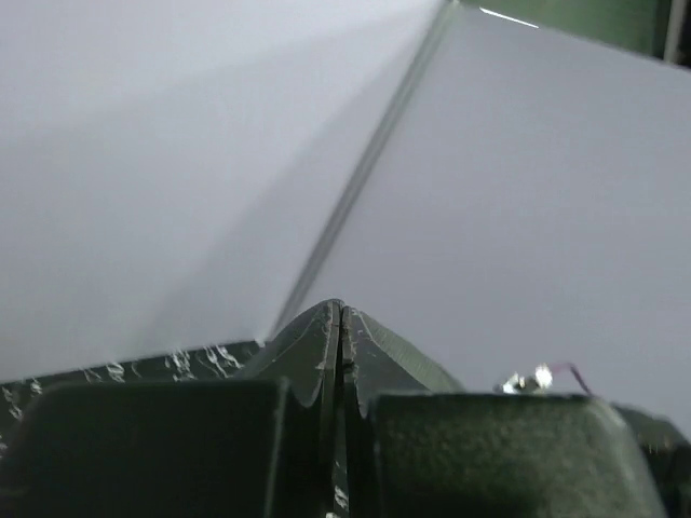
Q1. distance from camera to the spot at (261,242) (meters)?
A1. 0.928

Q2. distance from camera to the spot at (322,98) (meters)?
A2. 0.797

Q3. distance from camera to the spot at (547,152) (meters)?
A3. 0.817

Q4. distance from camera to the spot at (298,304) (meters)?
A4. 1.140

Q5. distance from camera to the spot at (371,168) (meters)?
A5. 1.014

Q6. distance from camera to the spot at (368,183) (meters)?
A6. 1.025

